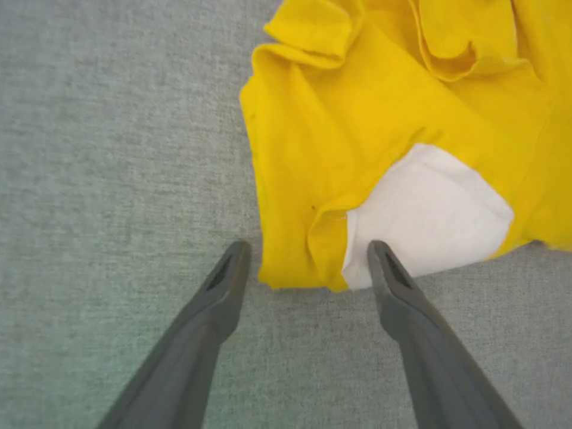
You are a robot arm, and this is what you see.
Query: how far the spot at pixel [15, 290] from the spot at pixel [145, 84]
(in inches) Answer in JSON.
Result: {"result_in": 2.9}
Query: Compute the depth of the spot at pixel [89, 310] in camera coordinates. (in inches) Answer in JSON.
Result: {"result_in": 3.6}
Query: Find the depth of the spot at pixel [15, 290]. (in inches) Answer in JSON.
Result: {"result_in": 3.5}
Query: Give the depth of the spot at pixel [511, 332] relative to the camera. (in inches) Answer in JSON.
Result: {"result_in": 5.0}
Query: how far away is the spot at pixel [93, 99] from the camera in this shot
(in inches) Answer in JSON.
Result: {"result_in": 4.0}
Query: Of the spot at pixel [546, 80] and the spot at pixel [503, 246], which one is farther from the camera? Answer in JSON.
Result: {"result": "spot at pixel [546, 80]"}
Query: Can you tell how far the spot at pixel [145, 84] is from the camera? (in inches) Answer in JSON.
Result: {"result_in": 4.2}
